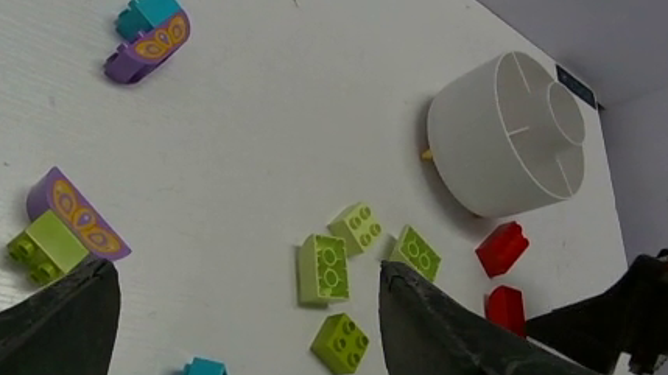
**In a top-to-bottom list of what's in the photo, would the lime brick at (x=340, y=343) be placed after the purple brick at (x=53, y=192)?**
Yes

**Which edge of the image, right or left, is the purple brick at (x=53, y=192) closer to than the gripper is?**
Left

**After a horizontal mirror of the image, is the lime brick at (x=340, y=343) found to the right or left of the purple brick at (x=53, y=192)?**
Left

